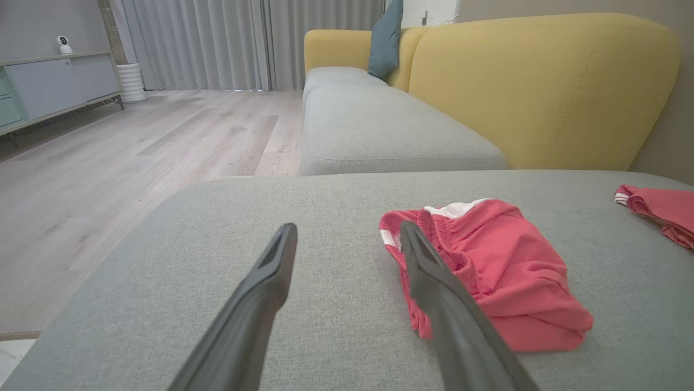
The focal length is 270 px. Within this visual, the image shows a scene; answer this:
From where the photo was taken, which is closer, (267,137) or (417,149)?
(417,149)

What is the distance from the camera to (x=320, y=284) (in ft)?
0.854

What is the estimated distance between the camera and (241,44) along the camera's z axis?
10.433 ft

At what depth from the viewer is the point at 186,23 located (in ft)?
9.889

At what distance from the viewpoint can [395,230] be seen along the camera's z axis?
0.273m

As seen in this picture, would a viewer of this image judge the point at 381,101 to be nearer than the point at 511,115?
No

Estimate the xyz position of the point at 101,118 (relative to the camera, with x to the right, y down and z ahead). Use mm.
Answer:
(-2092, -756, 2159)

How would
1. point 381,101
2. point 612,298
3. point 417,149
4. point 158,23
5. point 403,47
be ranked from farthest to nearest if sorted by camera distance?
point 158,23 > point 403,47 > point 381,101 > point 417,149 > point 612,298

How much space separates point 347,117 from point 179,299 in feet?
2.435

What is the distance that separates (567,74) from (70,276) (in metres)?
1.421

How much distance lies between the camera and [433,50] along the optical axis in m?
1.253

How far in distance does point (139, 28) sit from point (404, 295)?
4287mm

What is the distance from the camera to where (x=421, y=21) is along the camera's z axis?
6.816 ft

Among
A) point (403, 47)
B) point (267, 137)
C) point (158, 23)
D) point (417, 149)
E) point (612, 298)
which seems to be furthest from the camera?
point (158, 23)

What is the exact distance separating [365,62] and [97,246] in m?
2.533

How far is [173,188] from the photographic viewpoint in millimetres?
1181

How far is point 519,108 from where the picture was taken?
2.365ft

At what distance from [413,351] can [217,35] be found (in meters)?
3.972

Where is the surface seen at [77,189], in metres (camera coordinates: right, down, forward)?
(-1.229, -0.081, 1.152)

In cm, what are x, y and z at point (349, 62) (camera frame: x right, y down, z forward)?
(2.8, -142.9, 259.4)

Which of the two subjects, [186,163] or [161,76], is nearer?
[186,163]

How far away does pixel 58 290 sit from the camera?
2.271 ft

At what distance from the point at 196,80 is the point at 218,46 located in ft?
1.699
